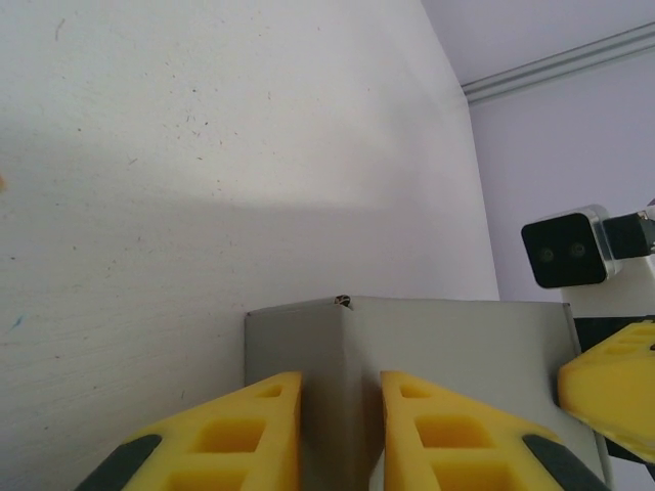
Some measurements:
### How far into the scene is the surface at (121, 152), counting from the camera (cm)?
8.8 cm

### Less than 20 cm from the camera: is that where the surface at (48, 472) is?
Yep

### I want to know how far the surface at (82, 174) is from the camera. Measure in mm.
80 mm

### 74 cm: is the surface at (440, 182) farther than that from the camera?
Nope

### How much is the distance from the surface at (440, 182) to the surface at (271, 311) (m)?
0.346 m

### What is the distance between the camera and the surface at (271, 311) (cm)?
10.7 cm

